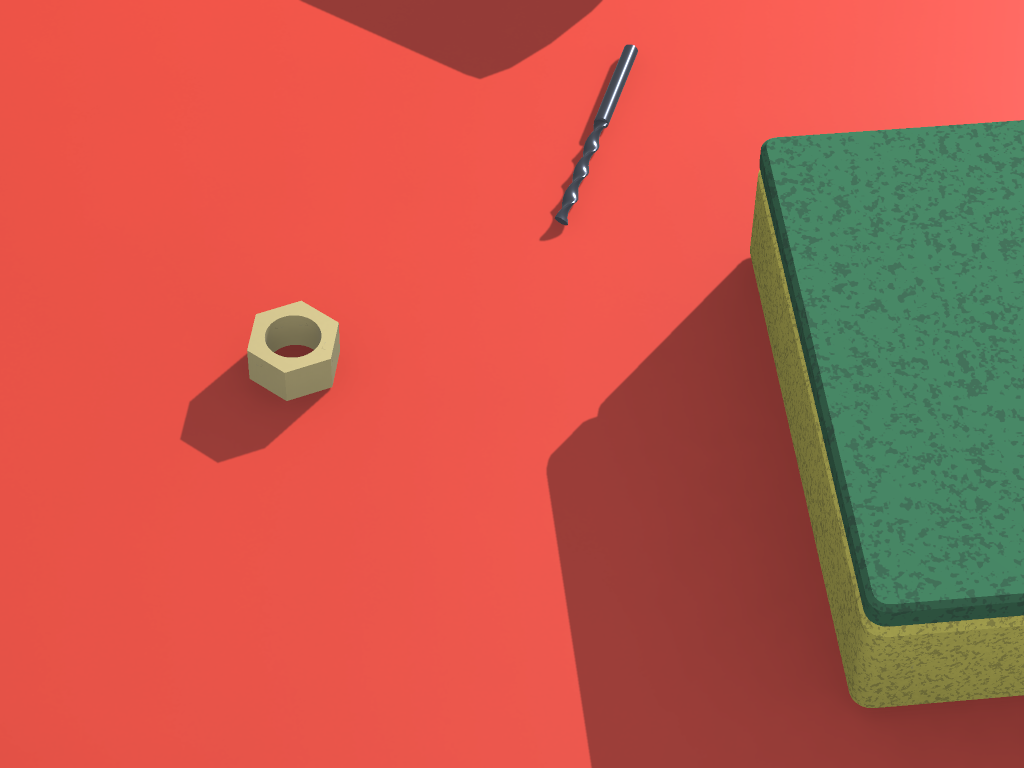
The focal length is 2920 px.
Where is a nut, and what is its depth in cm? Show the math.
Location: (288, 332)
Edges: (283, 398), (303, 302)
Span in pixels = √((303 - 283)² + (398 - 302)²) = 98 px
Real span ≈ 2.0 cm
Depth = focal length × real span / span in pixels = 2920 × 2.0 / 98 = 59.6 cm
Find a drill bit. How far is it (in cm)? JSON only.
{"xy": [597, 128], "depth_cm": 60.0}
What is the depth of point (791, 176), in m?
0.552
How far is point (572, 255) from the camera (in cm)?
58.1
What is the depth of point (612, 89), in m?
0.607
